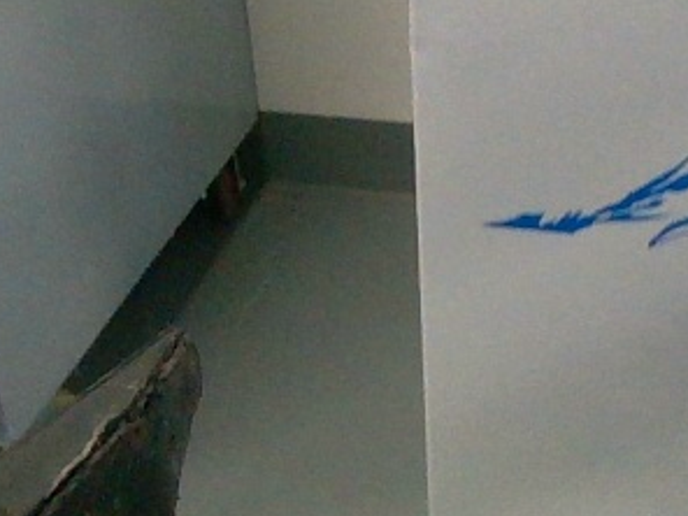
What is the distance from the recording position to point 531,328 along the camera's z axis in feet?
1.577

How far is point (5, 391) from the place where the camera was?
0.769 meters

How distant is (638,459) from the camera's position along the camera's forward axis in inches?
19.81

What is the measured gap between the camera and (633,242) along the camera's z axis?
42.7 cm

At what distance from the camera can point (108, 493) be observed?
0.086 meters

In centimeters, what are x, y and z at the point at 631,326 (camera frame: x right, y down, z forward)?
(14.4, 3.5, 45.7)

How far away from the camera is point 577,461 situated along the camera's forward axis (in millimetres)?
518

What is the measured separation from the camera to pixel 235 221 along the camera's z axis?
1149mm

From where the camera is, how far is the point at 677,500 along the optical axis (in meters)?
0.512

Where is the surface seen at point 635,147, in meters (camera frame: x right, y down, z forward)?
(0.129, -0.049, 0.398)

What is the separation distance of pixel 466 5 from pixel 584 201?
10.8 centimetres

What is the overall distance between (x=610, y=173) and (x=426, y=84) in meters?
0.093

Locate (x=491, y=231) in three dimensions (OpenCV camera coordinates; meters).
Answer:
(0.073, -0.013, 0.454)

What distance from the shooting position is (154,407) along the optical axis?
93 mm
